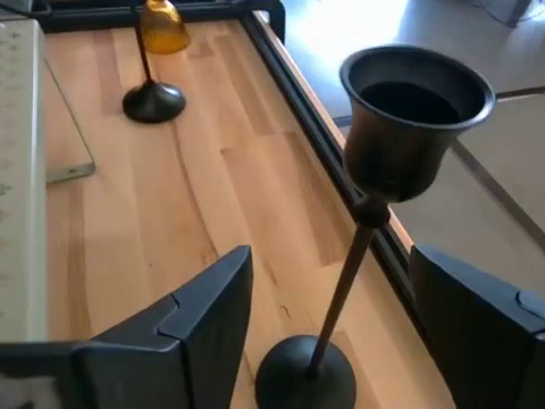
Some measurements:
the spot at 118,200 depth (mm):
349
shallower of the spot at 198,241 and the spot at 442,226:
spot at 198,241
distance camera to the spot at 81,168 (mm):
368
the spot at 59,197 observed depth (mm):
350
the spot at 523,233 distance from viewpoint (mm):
1391
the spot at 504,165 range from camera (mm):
1637
